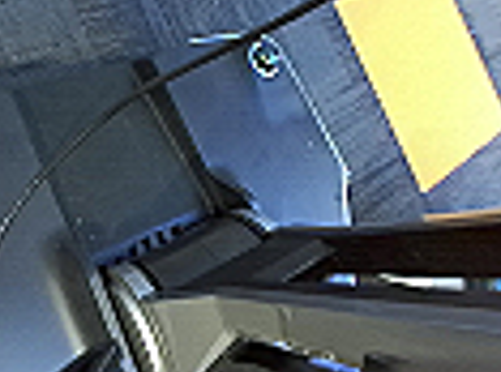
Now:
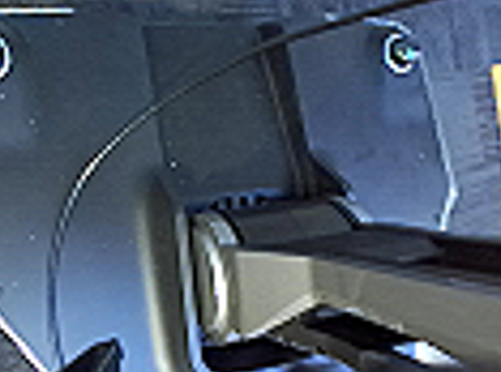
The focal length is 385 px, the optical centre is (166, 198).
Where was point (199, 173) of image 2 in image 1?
[107, 222]
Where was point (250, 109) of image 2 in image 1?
[142, 144]
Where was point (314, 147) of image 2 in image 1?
[212, 165]
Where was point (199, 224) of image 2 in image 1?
[114, 280]
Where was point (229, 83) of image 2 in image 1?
[115, 125]
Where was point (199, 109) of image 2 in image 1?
[91, 158]
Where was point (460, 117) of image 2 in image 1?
[339, 94]
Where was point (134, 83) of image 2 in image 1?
[15, 152]
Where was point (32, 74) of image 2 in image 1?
out of view
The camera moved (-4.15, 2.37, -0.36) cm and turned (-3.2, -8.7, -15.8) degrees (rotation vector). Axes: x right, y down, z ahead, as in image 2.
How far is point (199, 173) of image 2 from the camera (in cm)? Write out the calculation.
Same point in image 1: (107, 222)
Lens distortion: small
Without the rotation = (107, 222) rotated by (3.2, 8.7, 15.8) degrees = (164, 192)
Parallax in x = 164 − 199 = -35 px
Pixels from centre = 164 − 166 = -2 px
Depth = (focal length × move right − pixels from centre × move ahead) ÷ parallax = (385 × (-4.15) − (-2) × (-0.36)) ÷ (-35) = (-1597.75 − 0.72) ÷ (-35) = -1598.47 ÷ (-35) = 45.7 cm
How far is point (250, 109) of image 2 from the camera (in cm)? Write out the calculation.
Same point in image 1: (142, 144)
Lens distortion: small
Without the rotation = (142, 144) rotated by (3.2, 8.7, 15.8) degrees = (219, 125)
Parallax in x = 219 − 250 = -31 px
Pixels from centre = 219 − 166 = 53 px
Depth = (focal length × move right − pixels from centre × move ahead) ÷ parallax = (385 × (-4.15) − 53 × (-0.36)) ÷ (-31) = (-1597.75 − (-19.08)) ÷ (-31) = -1578.67 ÷ (-31) = 50.9 cm
